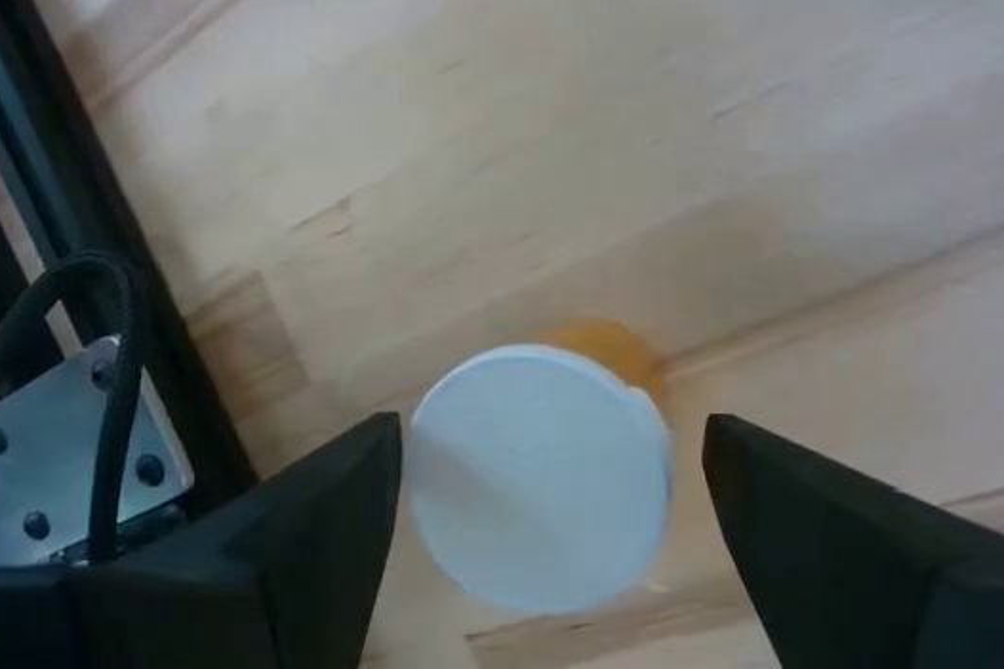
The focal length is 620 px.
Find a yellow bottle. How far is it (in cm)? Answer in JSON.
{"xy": [540, 473], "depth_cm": 10.0}
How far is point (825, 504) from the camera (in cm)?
7.3
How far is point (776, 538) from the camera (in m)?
0.08
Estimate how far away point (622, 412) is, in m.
0.09
